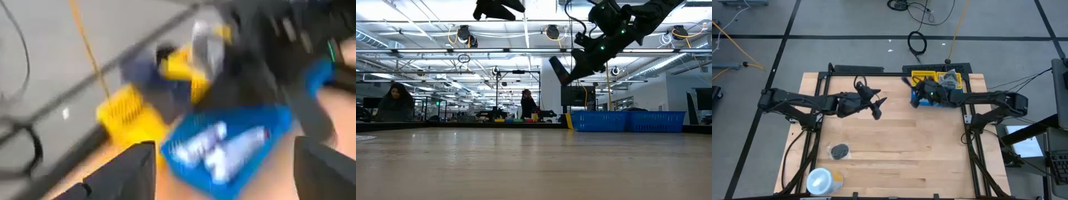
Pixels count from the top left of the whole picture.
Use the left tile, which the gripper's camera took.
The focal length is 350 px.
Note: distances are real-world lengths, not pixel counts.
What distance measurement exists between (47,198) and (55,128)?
4.530ft

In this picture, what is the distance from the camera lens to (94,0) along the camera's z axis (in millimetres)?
2945

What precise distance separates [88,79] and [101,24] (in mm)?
697

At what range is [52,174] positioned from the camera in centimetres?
46.4

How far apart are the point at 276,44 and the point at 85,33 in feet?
7.797

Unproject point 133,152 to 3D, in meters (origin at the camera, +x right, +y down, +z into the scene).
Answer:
(-0.012, 0.014, 0.095)

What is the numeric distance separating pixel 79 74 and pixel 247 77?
1.920 m

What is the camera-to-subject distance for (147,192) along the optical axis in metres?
0.092

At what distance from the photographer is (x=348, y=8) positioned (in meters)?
0.282

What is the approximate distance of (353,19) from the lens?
28.5cm

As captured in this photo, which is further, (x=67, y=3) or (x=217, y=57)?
(x=67, y=3)

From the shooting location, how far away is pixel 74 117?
71.68 inches

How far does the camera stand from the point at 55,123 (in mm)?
1798

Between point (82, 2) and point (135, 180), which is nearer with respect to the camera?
point (135, 180)

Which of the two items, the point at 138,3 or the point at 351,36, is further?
the point at 138,3

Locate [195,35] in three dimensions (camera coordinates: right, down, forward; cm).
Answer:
(3.1, -11.5, 61.8)

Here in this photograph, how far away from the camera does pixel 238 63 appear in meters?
0.325

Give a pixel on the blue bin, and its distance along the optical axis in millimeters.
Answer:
(227,146), 481 millimeters
